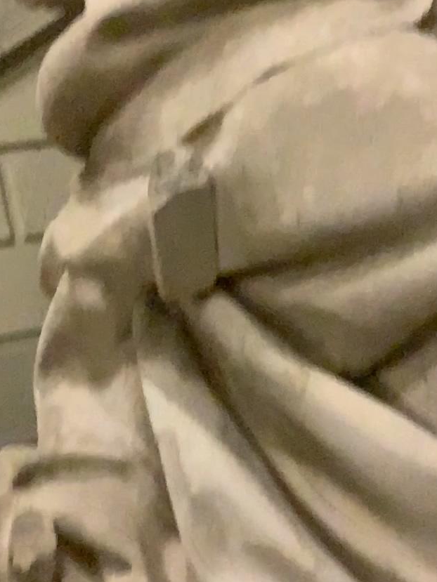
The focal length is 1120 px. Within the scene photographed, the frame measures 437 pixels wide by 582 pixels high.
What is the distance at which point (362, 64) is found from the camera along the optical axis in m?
1.69

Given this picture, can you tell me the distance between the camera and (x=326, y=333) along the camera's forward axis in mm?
1714

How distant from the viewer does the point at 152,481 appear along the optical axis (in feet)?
6.63

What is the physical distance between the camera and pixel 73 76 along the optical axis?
1.93 m

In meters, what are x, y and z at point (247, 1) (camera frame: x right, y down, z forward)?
(0.05, -0.46, 1.79)

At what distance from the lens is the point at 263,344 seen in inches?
71.1

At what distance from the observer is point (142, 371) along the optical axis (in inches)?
83.2

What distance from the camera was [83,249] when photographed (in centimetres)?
187

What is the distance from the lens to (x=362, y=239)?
168 centimetres

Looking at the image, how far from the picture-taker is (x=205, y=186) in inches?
66.9

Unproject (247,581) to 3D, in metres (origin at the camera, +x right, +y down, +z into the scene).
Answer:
(0.05, 0.48, 1.89)

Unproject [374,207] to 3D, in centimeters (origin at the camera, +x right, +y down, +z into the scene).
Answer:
(23, -12, 164)
